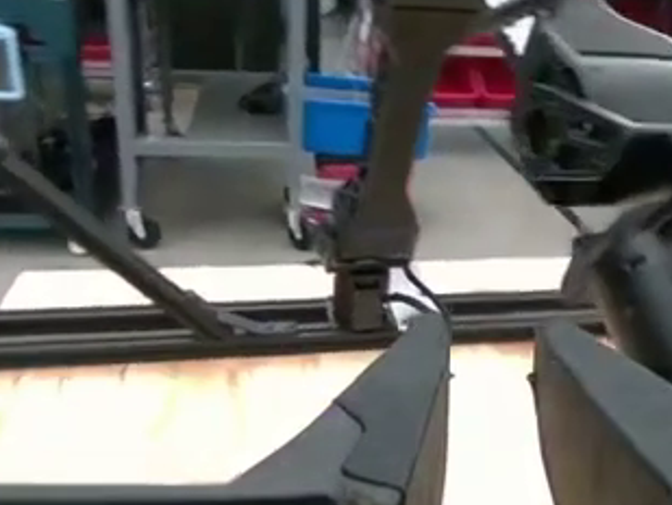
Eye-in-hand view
point (342, 362) vs point (483, 120), which is further away -> point (483, 120)
Say which is more distant from the camera: point (290, 214) or point (492, 66). -> point (492, 66)
From the camera's viewpoint, is point (483, 192) closer in than point (416, 129)? (yes/no) -> no
Report the depth value at point (318, 127). -> 2.60 metres
What is the distance between point (483, 120) and point (318, 127), measured point to point? -> 1.36 metres
